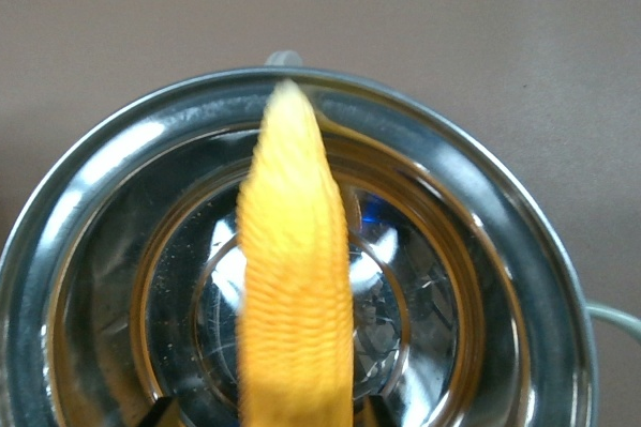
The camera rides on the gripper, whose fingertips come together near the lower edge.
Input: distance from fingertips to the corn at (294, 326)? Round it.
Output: The straight-line distance between the gripper tips and the corn at (294, 326) is 3 centimetres.
